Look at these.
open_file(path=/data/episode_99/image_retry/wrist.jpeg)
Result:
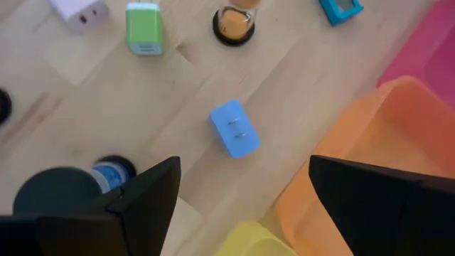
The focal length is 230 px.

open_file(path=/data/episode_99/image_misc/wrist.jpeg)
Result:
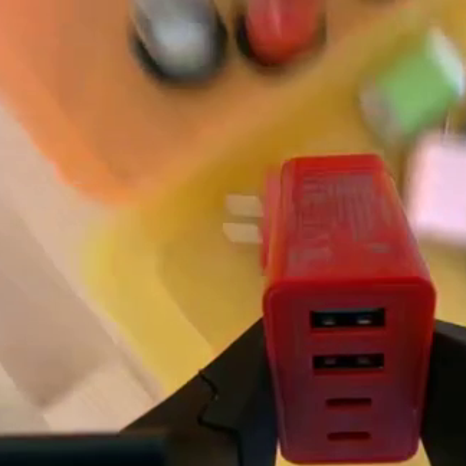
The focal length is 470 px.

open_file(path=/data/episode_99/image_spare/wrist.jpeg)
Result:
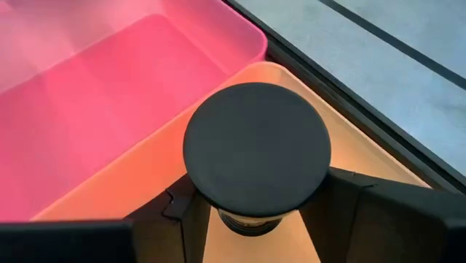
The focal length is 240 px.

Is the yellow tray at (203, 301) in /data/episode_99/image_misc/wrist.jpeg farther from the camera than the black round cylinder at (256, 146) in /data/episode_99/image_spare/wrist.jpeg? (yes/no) yes
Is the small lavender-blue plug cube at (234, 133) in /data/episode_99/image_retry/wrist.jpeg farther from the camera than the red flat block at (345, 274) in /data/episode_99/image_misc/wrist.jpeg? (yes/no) yes
